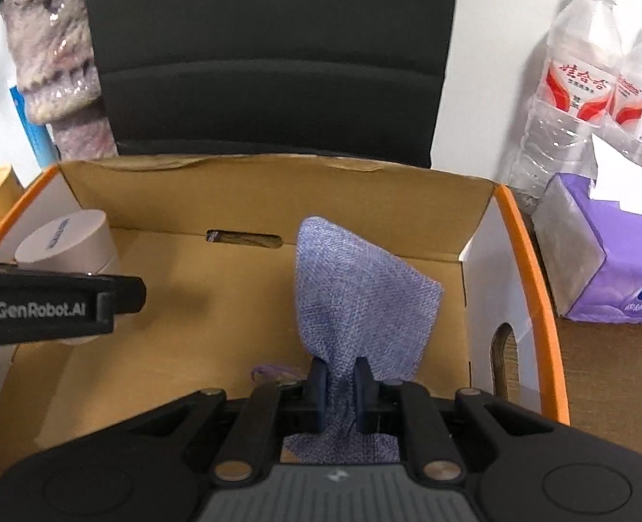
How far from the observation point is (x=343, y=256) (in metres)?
0.168

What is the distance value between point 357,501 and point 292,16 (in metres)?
0.206

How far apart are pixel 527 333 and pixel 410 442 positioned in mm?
96

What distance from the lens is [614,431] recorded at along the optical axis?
0.143 m

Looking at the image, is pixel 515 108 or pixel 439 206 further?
pixel 515 108

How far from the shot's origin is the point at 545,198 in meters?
0.235

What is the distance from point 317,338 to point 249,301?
0.085 meters

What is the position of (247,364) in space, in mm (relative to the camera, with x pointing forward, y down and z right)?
(189, 57, -41)

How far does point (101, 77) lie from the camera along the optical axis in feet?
0.691

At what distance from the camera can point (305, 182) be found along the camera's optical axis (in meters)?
0.210

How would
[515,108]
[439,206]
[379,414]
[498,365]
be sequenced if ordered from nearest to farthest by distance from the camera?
[379,414] → [498,365] → [439,206] → [515,108]

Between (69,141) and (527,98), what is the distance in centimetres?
44.2

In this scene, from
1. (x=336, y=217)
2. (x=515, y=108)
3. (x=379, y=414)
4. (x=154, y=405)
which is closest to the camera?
(x=379, y=414)

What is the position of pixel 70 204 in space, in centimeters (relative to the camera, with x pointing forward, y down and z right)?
(24.4, -5.1, -21.2)

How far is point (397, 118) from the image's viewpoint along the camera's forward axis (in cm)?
18.9

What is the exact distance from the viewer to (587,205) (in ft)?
0.593

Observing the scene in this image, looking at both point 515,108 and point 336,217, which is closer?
point 336,217

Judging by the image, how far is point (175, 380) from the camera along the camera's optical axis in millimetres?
182

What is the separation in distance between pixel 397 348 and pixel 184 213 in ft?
0.582

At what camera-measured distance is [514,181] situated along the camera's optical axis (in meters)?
0.287

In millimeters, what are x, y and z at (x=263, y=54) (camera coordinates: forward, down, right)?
(181, -120, -34)

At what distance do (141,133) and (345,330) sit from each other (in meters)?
0.223
